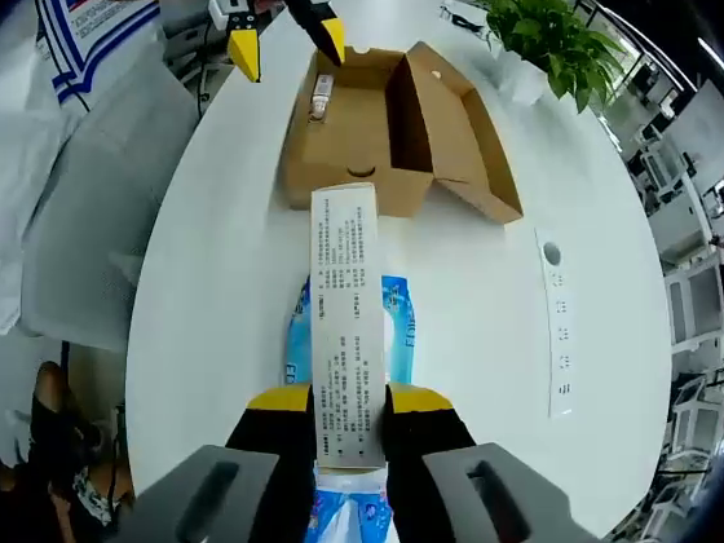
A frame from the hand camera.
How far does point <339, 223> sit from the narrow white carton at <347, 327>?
I get 0.04m.
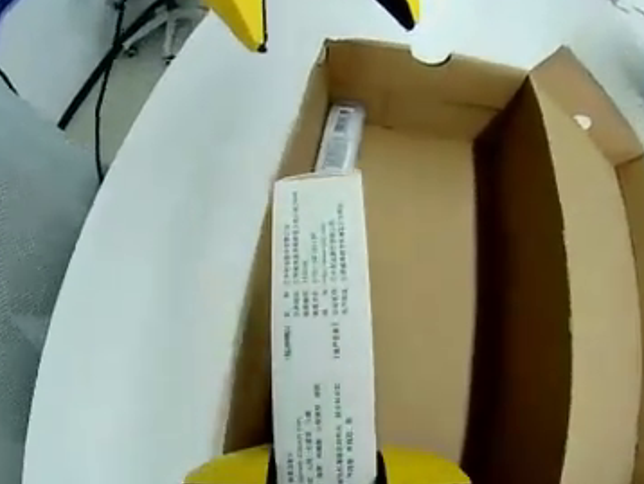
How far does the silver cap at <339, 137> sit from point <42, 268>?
I get 0.28m.
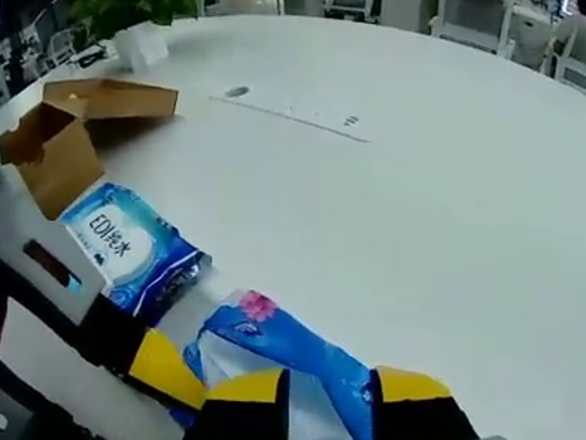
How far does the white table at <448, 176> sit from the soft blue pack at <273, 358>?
I get 0.27m.
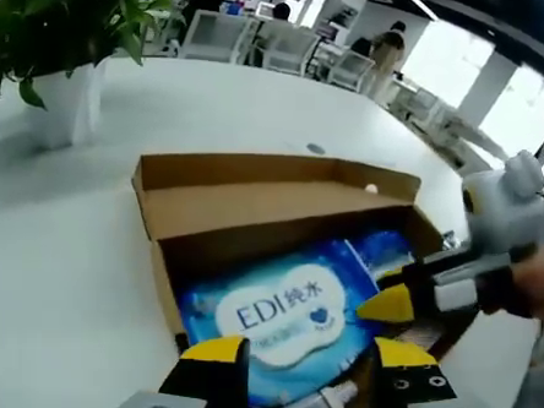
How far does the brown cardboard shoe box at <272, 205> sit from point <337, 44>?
I get 3.92m.
